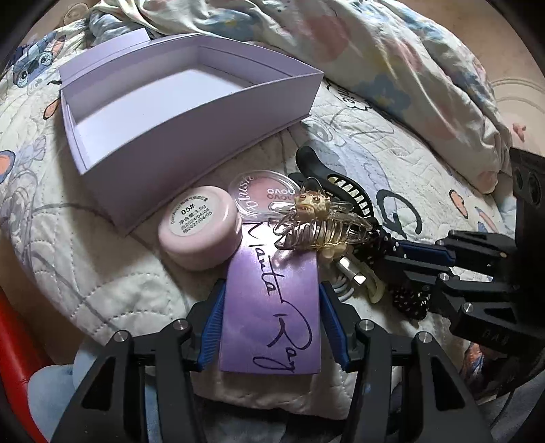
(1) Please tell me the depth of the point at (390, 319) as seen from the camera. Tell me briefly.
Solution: 12.6 cm or so.
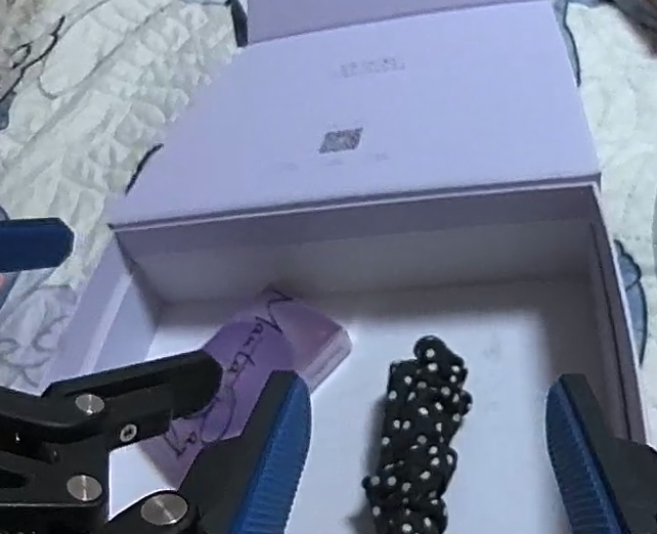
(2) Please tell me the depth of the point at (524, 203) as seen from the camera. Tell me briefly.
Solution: 23.6 cm or so.
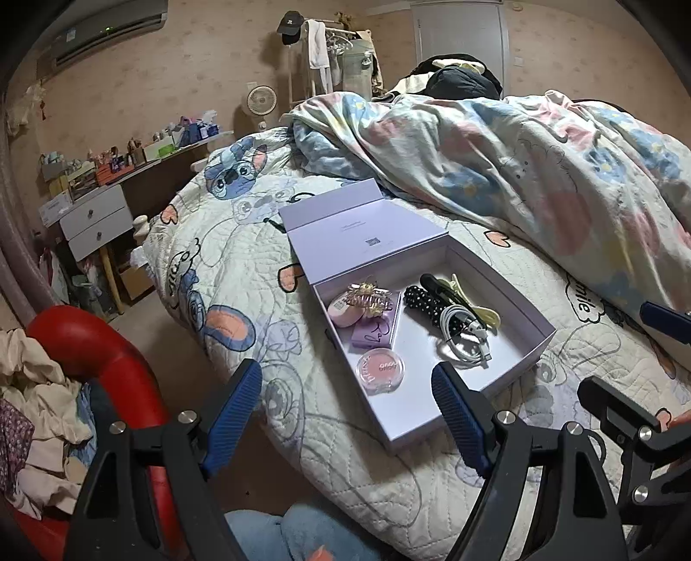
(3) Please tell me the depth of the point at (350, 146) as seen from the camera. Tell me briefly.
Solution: 65.7 cm or so.
